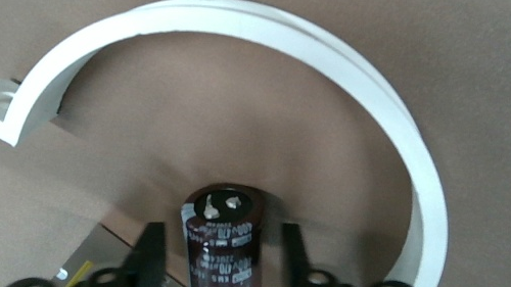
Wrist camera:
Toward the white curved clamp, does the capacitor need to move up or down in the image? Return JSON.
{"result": "up"}
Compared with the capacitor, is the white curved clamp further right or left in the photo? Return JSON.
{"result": "left"}
